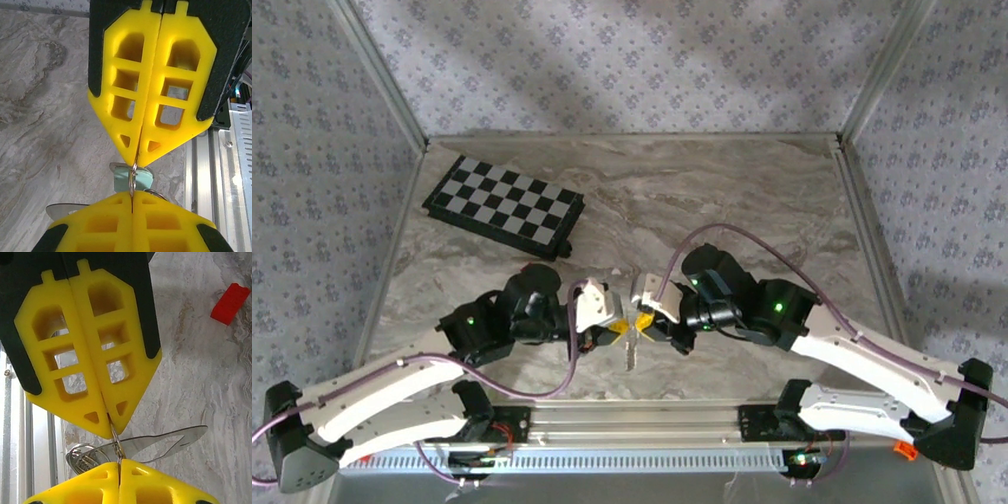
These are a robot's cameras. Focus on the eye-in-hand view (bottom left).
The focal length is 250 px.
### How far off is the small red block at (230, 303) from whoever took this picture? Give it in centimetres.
36.9 cm

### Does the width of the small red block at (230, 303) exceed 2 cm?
Yep

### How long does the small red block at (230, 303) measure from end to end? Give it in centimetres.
6.5 cm

